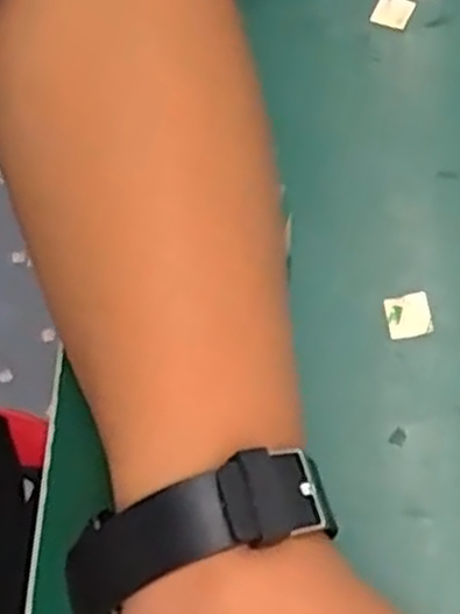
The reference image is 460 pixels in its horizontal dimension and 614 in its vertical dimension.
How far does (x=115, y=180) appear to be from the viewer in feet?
0.850

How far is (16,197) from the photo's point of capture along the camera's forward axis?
295 mm

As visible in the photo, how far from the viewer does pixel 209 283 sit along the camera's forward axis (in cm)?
26.3

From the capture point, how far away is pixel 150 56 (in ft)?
0.846

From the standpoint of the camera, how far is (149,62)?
258 mm

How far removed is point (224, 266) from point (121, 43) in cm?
7.4

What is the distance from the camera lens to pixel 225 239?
0.869ft

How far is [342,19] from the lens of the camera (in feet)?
1.140

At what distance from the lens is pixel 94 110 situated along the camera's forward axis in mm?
261

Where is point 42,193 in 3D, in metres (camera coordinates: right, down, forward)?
(-0.059, -0.037, 0.281)

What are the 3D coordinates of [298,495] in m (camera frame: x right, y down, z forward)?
(0.018, 0.049, 0.227)

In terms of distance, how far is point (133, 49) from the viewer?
258mm

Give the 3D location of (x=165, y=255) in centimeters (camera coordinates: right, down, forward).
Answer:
(-1.9, -1.6, 26.0)
